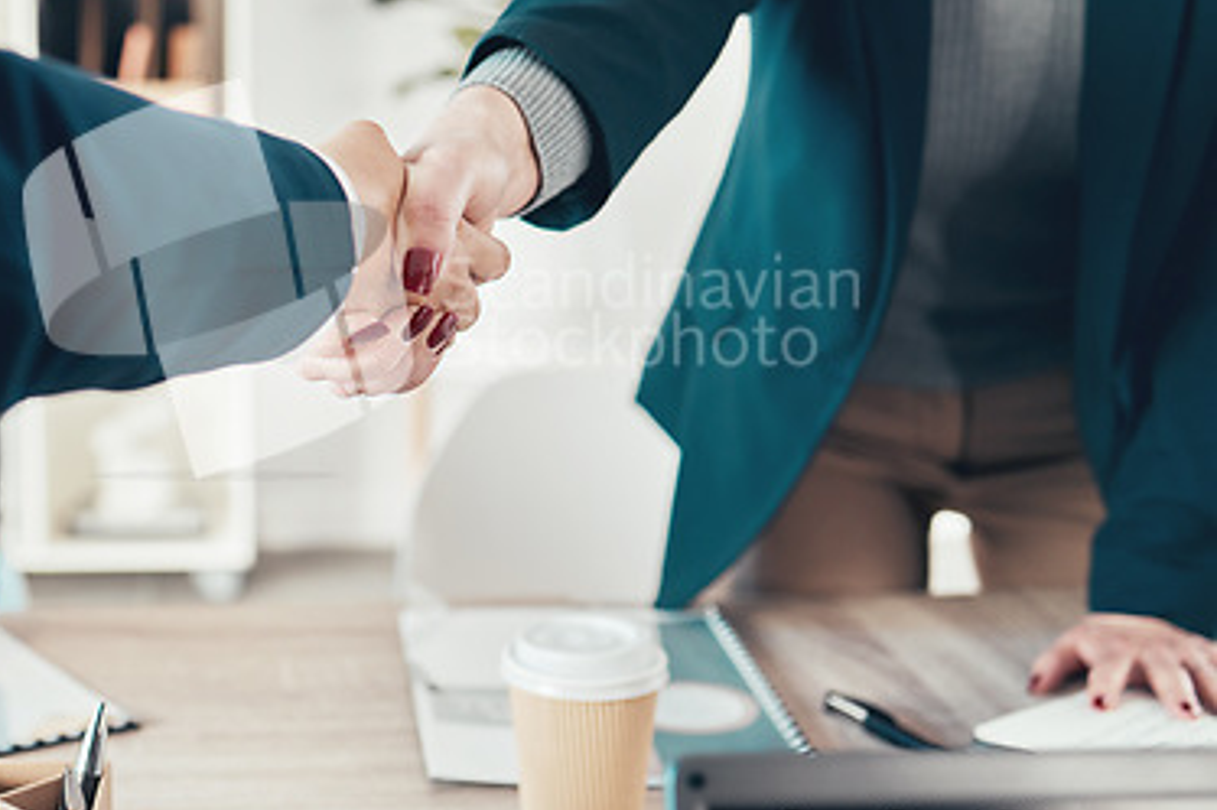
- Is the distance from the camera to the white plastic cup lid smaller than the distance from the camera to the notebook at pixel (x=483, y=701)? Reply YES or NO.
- YES
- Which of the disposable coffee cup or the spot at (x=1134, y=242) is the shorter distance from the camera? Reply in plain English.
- The disposable coffee cup is nearer.
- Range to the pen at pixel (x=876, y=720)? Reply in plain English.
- I'd estimate 1.35 m.
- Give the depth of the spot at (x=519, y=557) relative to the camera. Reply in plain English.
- Around 1.92 m.
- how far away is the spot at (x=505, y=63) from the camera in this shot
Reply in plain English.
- Roughly 1.31 m.
